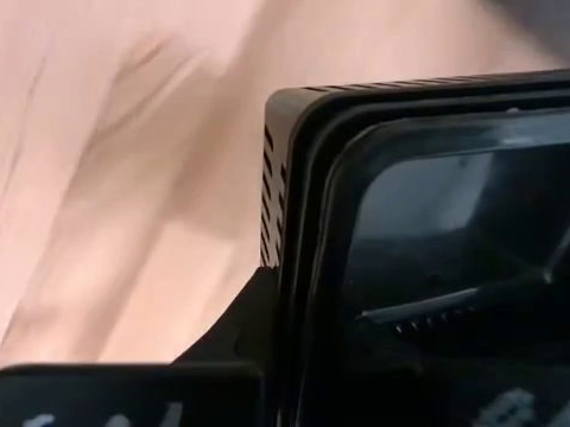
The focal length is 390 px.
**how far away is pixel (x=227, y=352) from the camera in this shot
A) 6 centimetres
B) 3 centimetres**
A

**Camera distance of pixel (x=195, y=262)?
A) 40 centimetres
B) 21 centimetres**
B

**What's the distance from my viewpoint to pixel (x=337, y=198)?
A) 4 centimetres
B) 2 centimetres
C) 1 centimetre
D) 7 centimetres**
D

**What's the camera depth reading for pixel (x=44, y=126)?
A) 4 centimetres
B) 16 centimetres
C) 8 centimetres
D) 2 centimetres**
B

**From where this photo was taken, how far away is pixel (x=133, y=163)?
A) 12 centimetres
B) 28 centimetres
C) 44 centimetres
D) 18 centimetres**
D

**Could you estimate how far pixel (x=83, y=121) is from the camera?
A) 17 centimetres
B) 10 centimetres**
A

